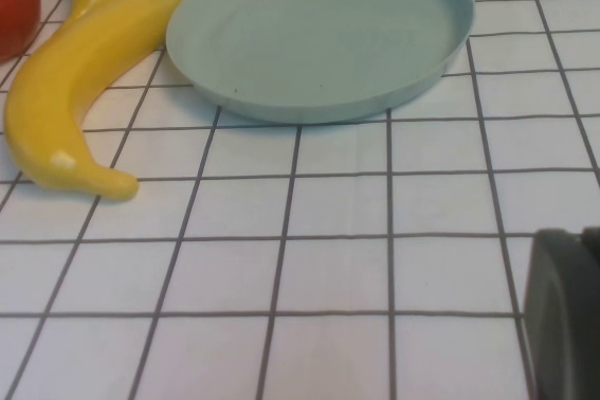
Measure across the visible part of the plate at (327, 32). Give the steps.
Physical span: about 18.1 cm
Edges: (166, 42), (471, 24)
Span in pixels = sqrt((471 - 166)^2 + (42 - 24)^2) = 306 px
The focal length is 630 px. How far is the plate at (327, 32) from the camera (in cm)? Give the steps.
Depth = focal length * physical span / span in pixels = 630 * 18.1 / 306 = 37.3 cm
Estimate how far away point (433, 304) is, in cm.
25.9
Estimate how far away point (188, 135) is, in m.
0.345
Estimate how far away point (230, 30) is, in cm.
41.4
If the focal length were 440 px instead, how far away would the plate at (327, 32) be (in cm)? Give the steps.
Depth = focal length * physical span / span in pixels = 440 * 18.1 / 306 = 26.0 cm
